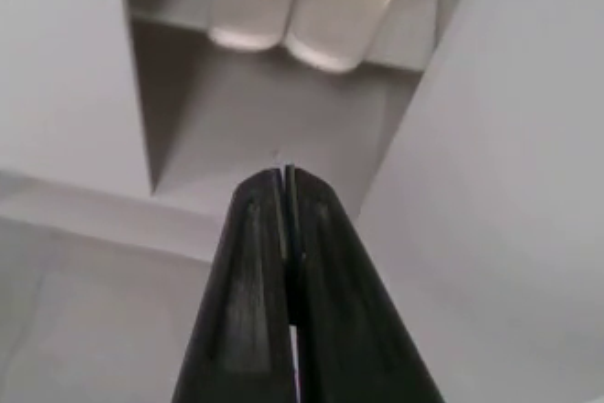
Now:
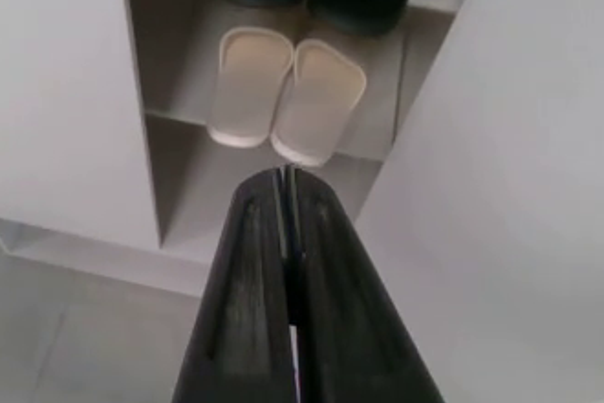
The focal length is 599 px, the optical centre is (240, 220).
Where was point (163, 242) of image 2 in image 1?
[156, 188]
